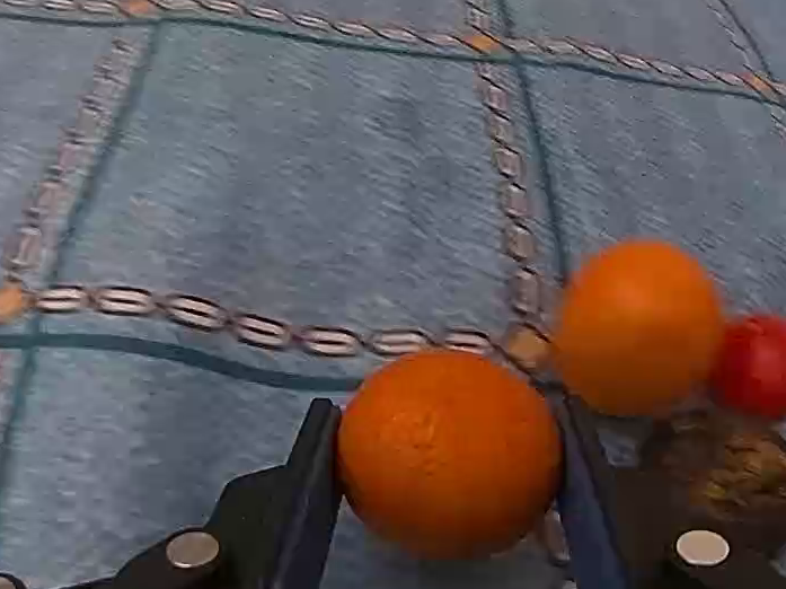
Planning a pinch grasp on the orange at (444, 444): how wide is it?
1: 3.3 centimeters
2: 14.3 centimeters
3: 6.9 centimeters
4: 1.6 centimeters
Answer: 1: 3.3 centimeters
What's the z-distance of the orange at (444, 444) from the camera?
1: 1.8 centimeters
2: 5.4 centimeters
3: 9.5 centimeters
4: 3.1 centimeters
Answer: 3: 9.5 centimeters
